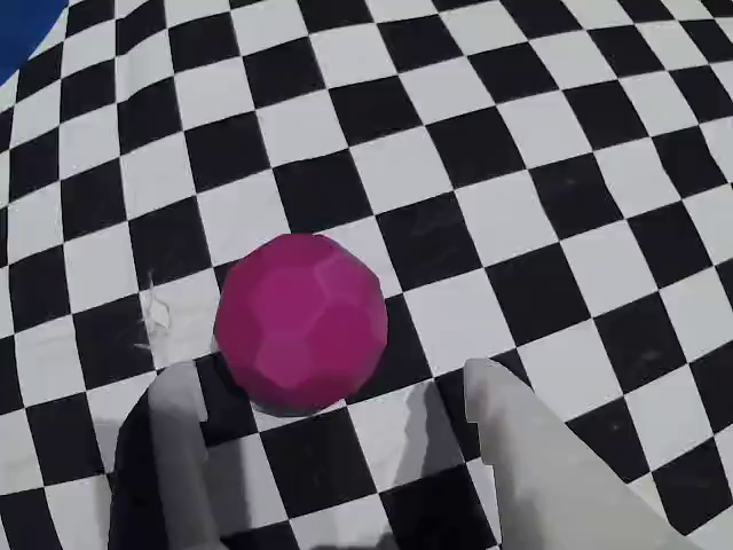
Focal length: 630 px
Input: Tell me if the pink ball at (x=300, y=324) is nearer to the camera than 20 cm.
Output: Yes
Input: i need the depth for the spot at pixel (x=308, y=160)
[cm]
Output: 15.2 cm
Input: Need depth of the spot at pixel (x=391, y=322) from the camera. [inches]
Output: 5.5 in
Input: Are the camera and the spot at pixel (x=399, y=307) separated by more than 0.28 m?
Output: No
